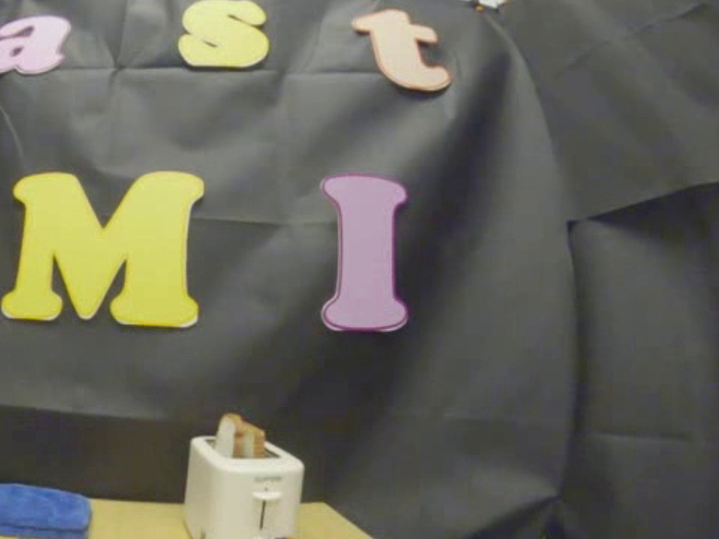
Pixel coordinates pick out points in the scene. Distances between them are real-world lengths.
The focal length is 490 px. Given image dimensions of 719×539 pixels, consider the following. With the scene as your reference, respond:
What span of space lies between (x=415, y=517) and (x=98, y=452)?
0.59 meters

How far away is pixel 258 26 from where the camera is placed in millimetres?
1003

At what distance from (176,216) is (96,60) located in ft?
1.67

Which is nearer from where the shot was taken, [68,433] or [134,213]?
[68,433]

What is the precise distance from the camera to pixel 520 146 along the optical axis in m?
0.95

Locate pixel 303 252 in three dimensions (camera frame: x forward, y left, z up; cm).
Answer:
(83.6, 9.5, 3.2)

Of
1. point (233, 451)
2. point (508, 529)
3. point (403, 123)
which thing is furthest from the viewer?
point (403, 123)

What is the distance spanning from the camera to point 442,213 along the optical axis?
2.945 ft

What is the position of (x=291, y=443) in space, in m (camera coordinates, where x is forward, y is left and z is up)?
(0.786, 0.103, -0.340)

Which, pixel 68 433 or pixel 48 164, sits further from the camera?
pixel 48 164

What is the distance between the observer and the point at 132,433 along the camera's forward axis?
0.70 m

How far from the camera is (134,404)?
71.3 cm

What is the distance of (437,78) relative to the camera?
1.00 m

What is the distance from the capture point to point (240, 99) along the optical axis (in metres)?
0.93

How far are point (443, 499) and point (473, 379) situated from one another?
0.24 metres

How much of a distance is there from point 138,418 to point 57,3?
3.960 feet

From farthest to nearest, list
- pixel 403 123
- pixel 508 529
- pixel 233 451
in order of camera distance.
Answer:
1. pixel 403 123
2. pixel 508 529
3. pixel 233 451

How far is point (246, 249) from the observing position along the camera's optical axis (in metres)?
0.83

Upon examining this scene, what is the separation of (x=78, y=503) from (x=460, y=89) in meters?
1.15

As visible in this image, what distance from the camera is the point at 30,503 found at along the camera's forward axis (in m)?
0.52

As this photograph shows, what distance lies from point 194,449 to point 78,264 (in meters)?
0.43

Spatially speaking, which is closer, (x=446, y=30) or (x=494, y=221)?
(x=494, y=221)

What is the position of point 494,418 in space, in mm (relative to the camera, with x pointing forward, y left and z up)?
(817, -263, -279)
